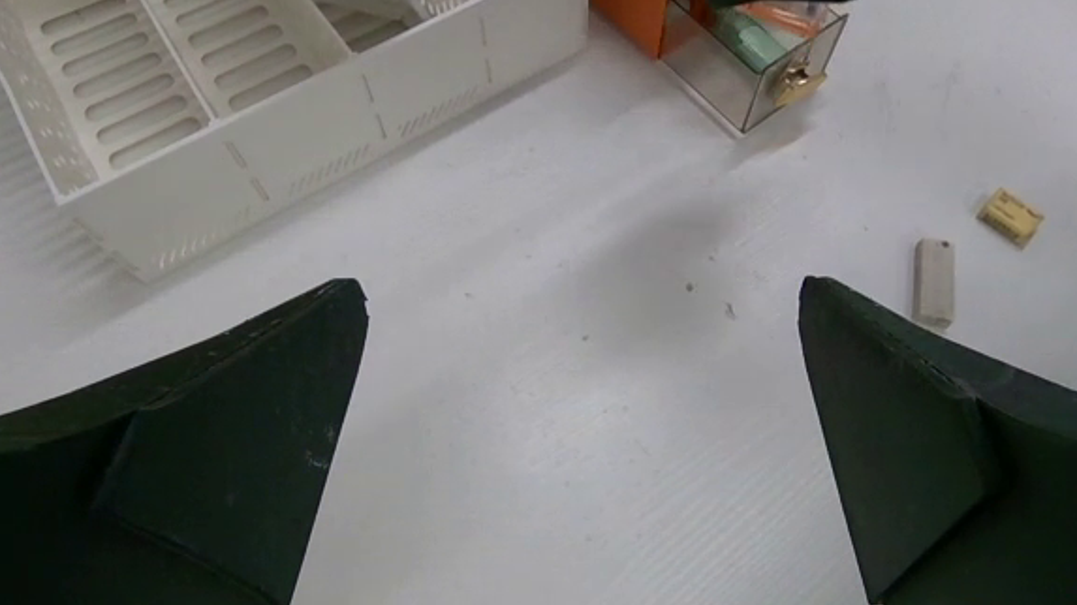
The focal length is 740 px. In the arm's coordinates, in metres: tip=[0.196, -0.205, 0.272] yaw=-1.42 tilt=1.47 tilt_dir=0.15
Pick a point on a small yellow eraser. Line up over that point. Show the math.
Small yellow eraser: at (1002, 213)
Spot straight below the gripper: (575, 531)
Gap right in the picture ~ 0.267 m
Gap up in the picture ~ 0.186 m
Picture right, in the arm's axes = (cos(yaw), sin(yaw)) = (cos(-1.42), sin(-1.42)) = (0.150, -0.989)
Picture up, in the arm's axes = (-sin(yaw), cos(yaw)) = (0.989, 0.150)
Move = gap right * picture right + gap up * picture up = 0.267 * (0.150, -0.989) + 0.186 * (0.989, 0.150) = (0.224, -0.236) m
New position = tip + move = (0.196, -0.205) + (0.224, -0.236) = (0.420, -0.441) m
Length of the move = sqrt(0.224**2 + (-0.236)**2) = 0.325 m
Already lined up (within 0.02 m)? 0.325 >= 0.02, so no
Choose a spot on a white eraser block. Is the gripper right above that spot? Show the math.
White eraser block: at (935, 254)
Spot straight below the gripper: (575, 531)
Gap right in the picture ~ 0.217 m
Gap up in the picture ~ 0.156 m
Picture right, in the arm's axes = (cos(yaw), sin(yaw)) = (cos(-1.42), sin(-1.42)) = (0.150, -0.989)
Picture up, in the arm's axes = (-sin(yaw), cos(yaw)) = (0.989, 0.150)
Move = gap right * picture right + gap up * picture up = 0.217 * (0.150, -0.989) + 0.156 * (0.989, 0.150) = (0.187, -0.191) m
New position = tip + move = (0.196, -0.205) + (0.187, -0.191) = (0.383, -0.396) m
Length of the move = sqrt(0.187**2 + (-0.191)**2) = 0.267 m
Lined up (within 0.02 m)? 0.267 >= 0.02, so no
